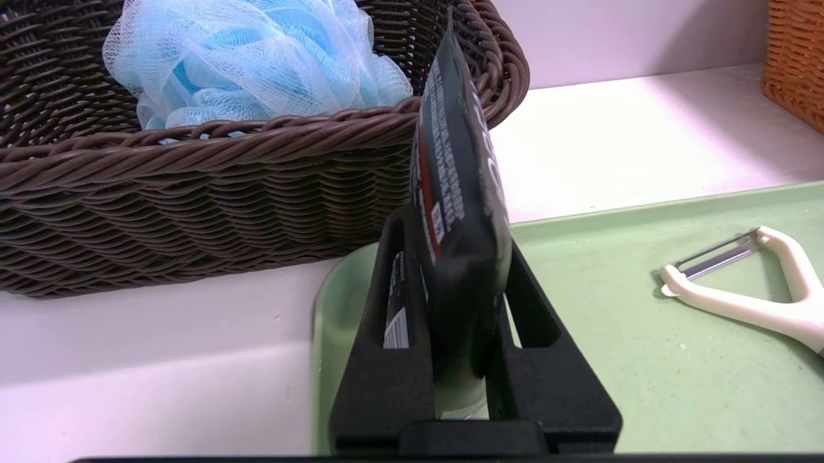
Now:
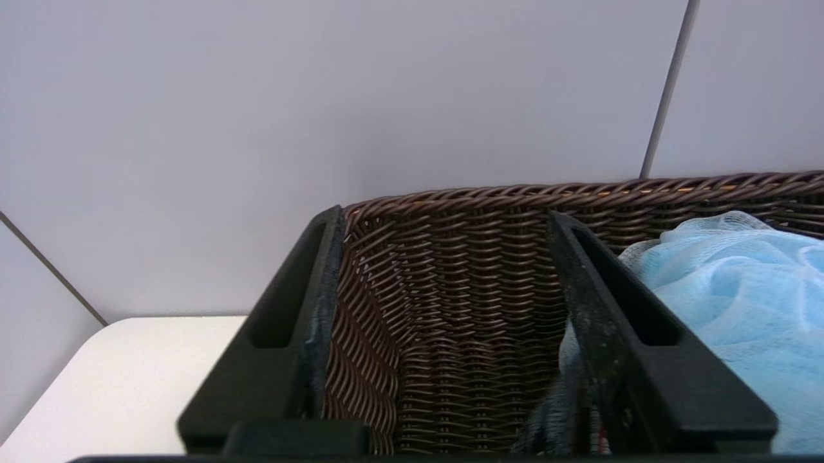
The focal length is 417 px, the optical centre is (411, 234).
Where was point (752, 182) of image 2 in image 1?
out of view
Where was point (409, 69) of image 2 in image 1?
out of view
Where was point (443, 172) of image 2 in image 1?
out of view
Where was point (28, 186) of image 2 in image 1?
out of view
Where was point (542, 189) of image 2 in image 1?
out of view
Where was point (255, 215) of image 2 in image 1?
out of view
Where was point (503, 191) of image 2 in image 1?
out of view
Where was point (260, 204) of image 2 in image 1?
out of view
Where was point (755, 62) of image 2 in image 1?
out of view
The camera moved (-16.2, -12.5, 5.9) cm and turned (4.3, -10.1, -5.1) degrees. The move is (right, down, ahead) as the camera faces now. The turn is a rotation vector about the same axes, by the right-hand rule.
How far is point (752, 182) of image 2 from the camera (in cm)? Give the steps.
Same point in image 1: out of view, so can't triangulate
Estimated depth ≈ 21.3 cm
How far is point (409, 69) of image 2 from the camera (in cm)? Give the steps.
Same point in image 1: out of view, so can't triangulate
Estimated depth ≈ 19.6 cm
